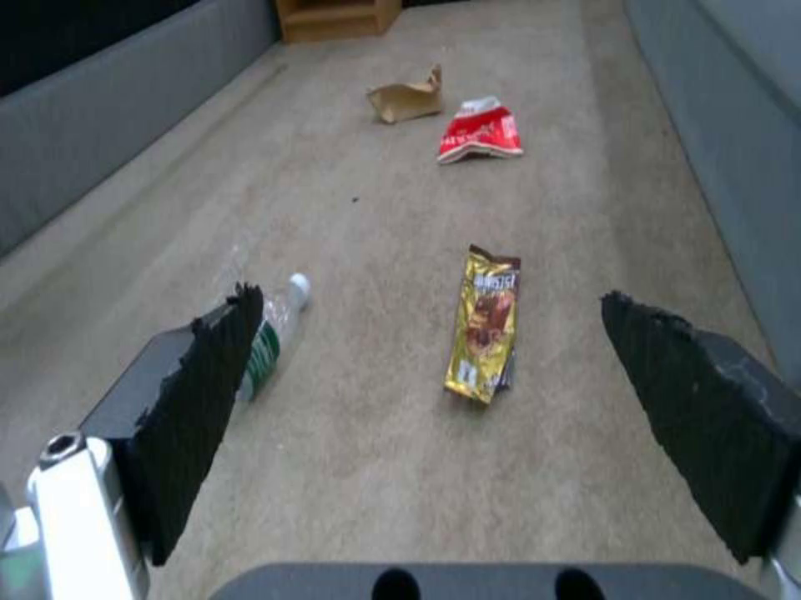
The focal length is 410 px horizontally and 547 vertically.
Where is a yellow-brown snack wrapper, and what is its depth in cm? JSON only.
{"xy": [486, 322], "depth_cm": 50.5}
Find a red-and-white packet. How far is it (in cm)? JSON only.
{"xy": [481, 132], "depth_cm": 80.3}
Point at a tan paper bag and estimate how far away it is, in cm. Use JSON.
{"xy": [406, 99], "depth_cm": 93.4}
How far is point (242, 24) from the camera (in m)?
1.387
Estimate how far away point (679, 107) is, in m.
0.729
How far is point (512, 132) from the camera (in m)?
0.782
